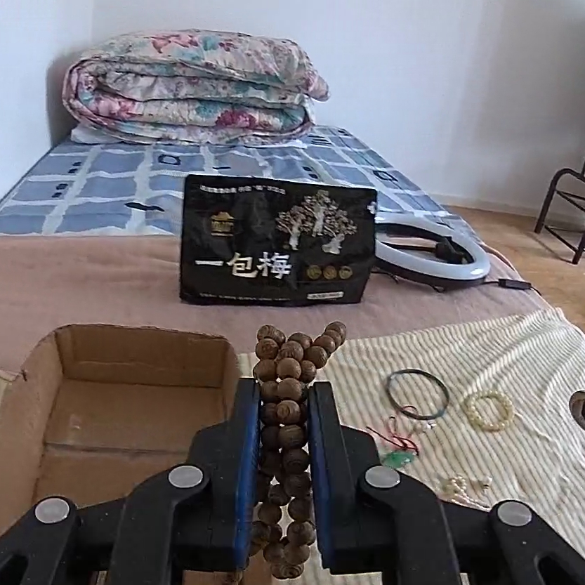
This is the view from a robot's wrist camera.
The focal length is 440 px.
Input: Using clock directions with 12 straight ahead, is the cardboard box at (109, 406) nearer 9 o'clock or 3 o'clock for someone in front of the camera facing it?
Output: 3 o'clock.
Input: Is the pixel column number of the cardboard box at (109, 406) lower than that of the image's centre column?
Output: Yes.
